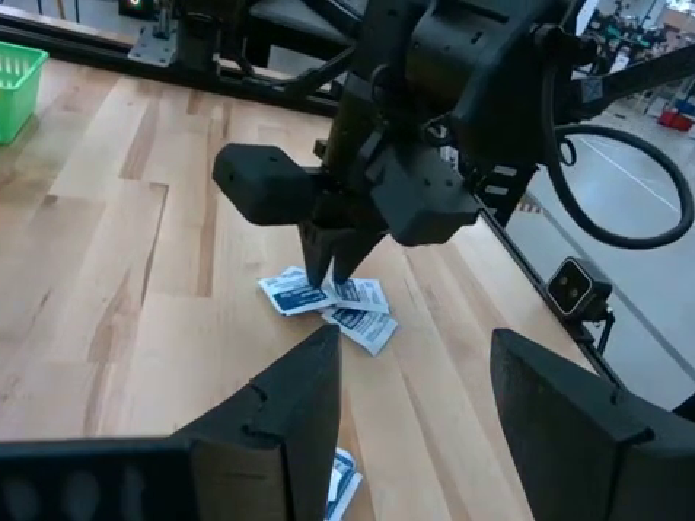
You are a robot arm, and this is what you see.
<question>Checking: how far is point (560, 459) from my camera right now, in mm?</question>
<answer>Roughly 72 mm</answer>
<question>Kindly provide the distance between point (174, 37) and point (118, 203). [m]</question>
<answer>Roughly 0.451 m</answer>
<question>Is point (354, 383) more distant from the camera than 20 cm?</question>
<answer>Yes</answer>
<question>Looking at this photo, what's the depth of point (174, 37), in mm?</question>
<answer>Roughly 764 mm</answer>
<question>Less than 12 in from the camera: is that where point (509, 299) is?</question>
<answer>No</answer>
